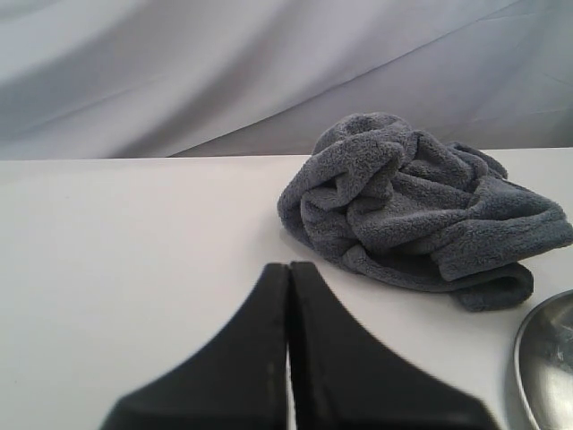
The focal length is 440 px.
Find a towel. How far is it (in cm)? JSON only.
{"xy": [421, 201], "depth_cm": 43.7}
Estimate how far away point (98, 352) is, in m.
0.358
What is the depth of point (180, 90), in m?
1.072
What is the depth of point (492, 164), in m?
0.514
